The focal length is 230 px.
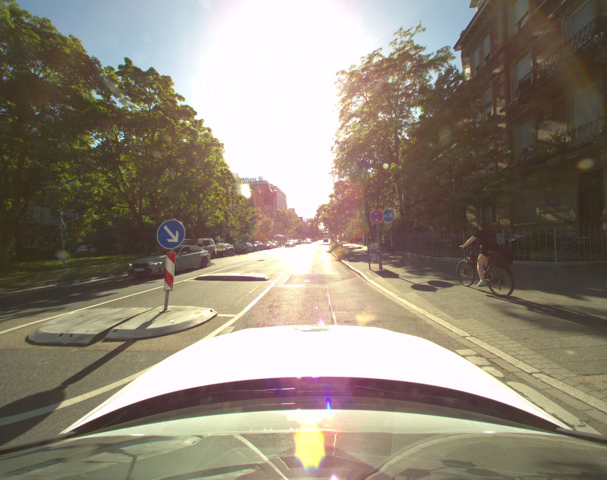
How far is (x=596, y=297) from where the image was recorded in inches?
176

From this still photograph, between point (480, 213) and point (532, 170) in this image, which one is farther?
point (480, 213)

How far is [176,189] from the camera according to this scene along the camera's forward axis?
1507 centimetres

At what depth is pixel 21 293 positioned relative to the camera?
8.14m

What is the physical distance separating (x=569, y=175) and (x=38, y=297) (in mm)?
21007

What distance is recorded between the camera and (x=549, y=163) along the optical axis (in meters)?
9.96

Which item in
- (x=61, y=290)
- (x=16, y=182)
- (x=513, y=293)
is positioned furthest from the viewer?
(x=16, y=182)

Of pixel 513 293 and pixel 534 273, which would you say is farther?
pixel 534 273

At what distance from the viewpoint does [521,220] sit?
13103 mm

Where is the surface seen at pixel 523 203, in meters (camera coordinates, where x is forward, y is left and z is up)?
(13.06, -12.39, 2.02)

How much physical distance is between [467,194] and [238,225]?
32.3 meters

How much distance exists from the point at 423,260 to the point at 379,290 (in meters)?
6.50

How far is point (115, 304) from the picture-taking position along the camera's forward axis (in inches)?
220

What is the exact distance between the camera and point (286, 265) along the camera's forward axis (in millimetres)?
13464

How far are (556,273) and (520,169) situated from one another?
915 centimetres

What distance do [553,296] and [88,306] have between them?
34.2ft

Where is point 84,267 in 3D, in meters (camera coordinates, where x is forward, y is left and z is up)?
(13.61, 13.40, -1.70)

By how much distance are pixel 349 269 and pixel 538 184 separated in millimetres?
10799

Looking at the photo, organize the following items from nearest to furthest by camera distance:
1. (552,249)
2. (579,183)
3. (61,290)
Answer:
1. (61,290)
2. (552,249)
3. (579,183)

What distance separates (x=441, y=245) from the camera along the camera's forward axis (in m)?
17.3

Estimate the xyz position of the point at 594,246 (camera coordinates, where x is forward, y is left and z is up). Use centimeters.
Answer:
(819, -1031, -27)

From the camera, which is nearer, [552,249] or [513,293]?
[513,293]

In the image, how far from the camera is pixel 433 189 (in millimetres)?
11604
